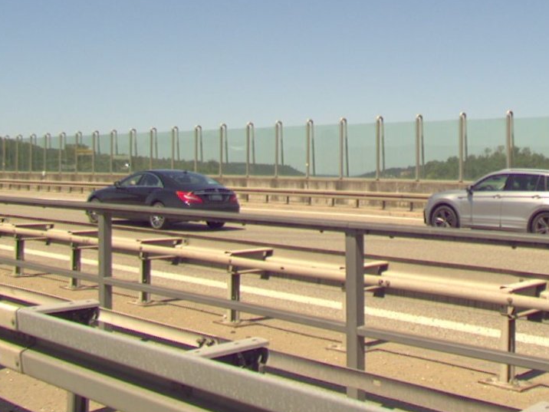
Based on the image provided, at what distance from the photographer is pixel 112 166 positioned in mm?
44658

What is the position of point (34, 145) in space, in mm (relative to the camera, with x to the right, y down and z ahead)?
(-15633, -3996, 52282)

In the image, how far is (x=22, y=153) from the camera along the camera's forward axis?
53697 millimetres

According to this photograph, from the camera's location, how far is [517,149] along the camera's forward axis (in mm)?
25536

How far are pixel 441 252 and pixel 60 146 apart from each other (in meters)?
38.6

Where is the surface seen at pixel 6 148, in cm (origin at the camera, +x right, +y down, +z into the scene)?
(-1832, -401, 5525)

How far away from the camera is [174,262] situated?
7264 mm

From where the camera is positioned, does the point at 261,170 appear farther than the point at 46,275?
Yes

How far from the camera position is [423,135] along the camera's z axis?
28.4m

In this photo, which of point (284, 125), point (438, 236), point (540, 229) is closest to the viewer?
point (540, 229)

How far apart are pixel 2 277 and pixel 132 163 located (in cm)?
3399

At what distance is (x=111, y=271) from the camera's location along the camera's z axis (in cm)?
1129

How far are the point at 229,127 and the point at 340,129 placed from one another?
7.37 meters

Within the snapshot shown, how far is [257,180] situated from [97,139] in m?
14.5

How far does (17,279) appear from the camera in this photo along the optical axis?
9.31 m

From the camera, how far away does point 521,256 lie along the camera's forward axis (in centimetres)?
1404

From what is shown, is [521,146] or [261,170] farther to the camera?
[261,170]

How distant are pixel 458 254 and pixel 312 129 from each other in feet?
63.1

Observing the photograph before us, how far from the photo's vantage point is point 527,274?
11275mm

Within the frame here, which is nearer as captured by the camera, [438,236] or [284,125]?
[438,236]

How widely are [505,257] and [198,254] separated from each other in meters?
8.38

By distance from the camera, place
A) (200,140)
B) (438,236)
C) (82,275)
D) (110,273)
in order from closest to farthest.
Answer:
(82,275) → (110,273) → (438,236) → (200,140)

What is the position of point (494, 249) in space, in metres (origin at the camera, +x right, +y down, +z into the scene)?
(4.49, 0.87, 15.29)
